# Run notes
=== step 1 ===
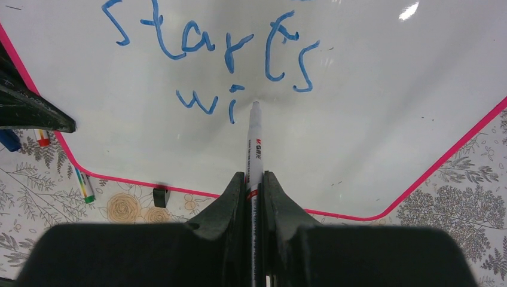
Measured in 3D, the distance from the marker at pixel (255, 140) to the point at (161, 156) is 135 millimeters.
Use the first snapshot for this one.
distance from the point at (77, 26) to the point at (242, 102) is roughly 117 millimeters
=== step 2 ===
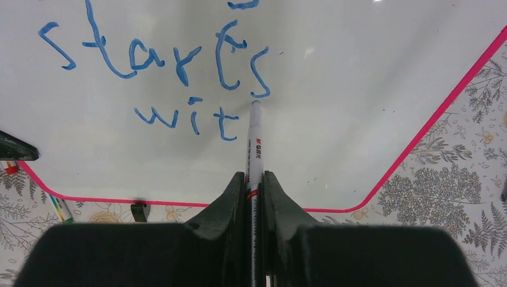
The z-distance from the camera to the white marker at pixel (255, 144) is 150 millimeters.
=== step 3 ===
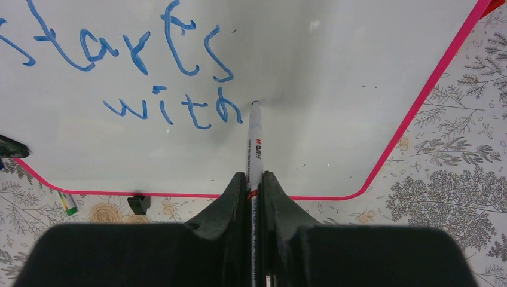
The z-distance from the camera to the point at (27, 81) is 180 millimeters.
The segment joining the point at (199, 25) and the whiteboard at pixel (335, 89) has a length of 92 millimeters.
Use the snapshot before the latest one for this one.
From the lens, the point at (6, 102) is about 182 millimeters away.
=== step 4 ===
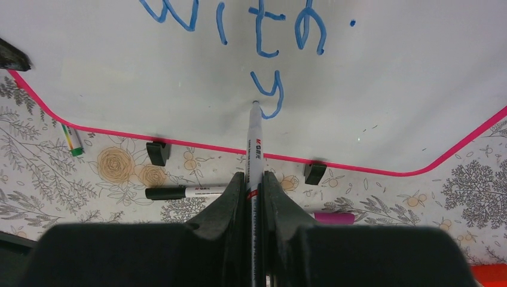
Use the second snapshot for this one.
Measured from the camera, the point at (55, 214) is 299 millimeters away.
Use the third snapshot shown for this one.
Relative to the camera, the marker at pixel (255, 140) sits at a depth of 151 millimeters.
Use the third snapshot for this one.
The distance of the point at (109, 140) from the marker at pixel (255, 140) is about 146 millimeters.
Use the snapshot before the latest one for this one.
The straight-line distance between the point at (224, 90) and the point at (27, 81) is 140 millimeters.
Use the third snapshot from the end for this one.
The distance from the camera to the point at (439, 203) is 357 millimeters.
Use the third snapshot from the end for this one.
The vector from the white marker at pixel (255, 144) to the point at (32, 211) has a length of 307 millimeters.
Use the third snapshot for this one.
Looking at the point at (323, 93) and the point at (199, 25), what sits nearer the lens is the point at (199, 25).
